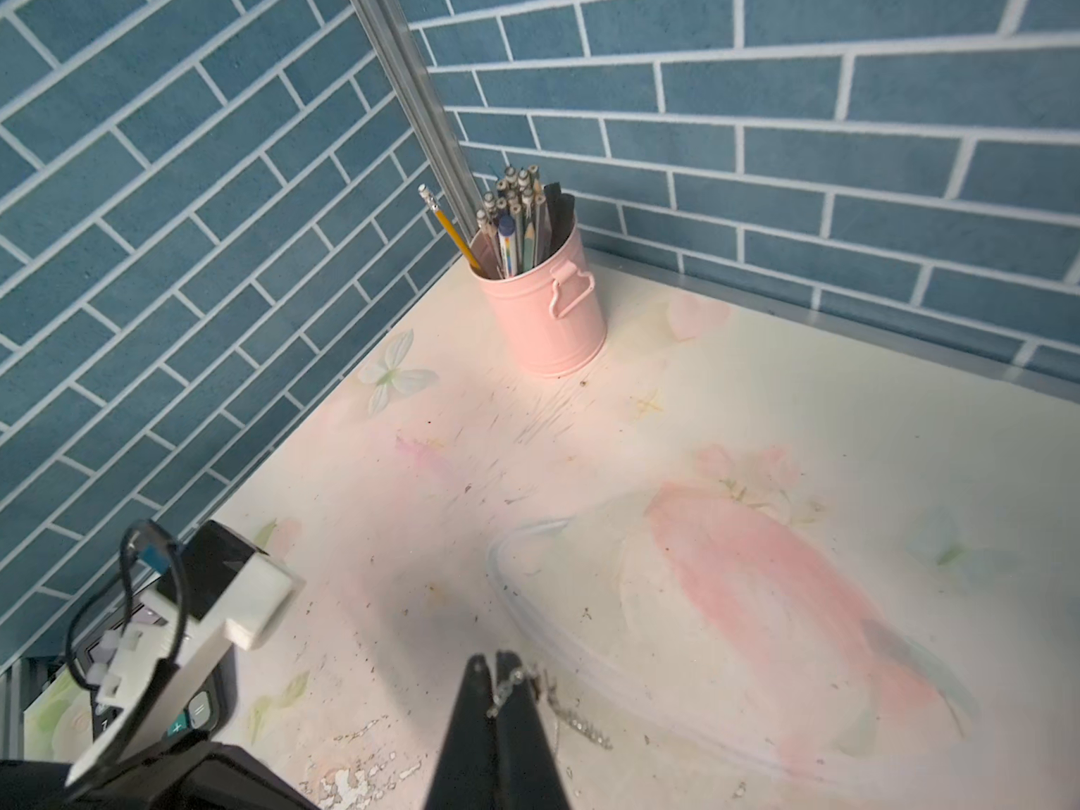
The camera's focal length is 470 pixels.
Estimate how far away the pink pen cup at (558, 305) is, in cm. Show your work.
Physical span ≈ 8.2 cm
Edges: (502, 330), (594, 290)
Apparent span = √((594 - 502)² + (330 - 290)²) = 100 px
Depth = focal length · physical span / apparent span = 470 · 8.2 / 100 = 38.5 cm
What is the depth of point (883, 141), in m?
0.278
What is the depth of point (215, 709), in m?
0.384
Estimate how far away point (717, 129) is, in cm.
34.3
